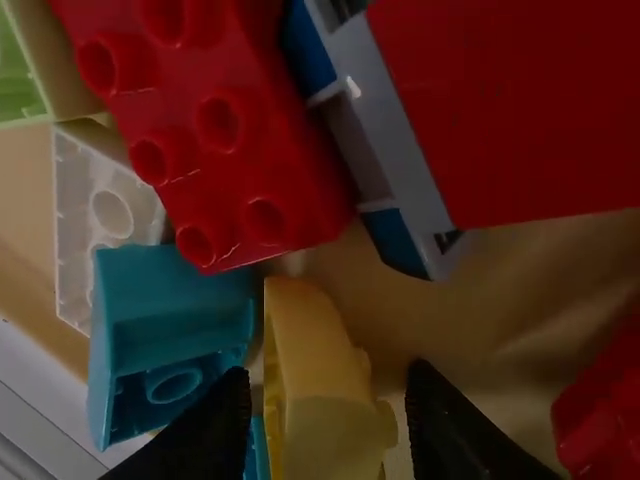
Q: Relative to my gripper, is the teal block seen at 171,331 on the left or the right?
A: My answer: left.
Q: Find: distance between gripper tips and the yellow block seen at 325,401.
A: Roughly 1.0 inches.
